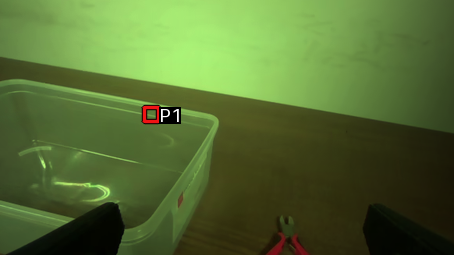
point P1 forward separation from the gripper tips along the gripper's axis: 23.2 centimetres
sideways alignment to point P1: Left: 12.0 centimetres
